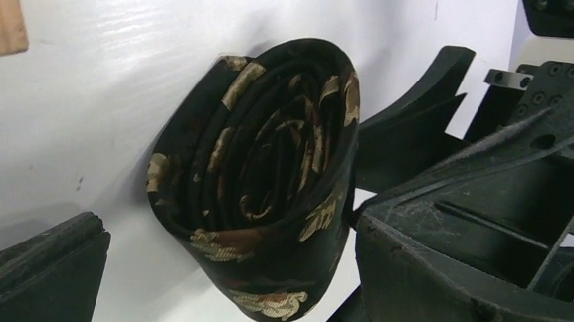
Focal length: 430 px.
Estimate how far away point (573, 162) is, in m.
0.178
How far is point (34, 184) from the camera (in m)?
0.145
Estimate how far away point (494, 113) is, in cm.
25.3
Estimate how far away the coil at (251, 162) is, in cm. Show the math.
True span ~ 11.2 cm
Endpoints: (239, 310), (261, 53)
Span in the image = sqrt((261 - 239)**2 + (310 - 53)**2) = 258 px
Distance = focal length * true span / span in the image = 430 * 11.2 / 258 = 18.7 cm
